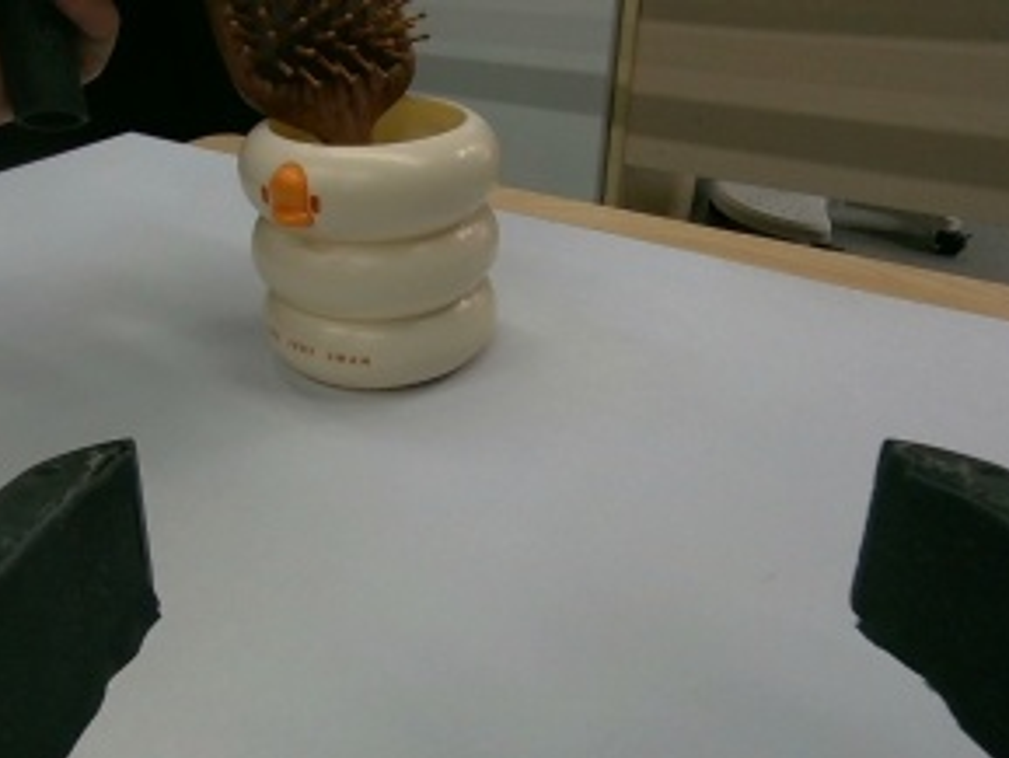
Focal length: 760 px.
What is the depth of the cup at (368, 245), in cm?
30.4
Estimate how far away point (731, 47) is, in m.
1.279
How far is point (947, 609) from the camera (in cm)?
8.1
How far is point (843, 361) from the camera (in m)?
0.328
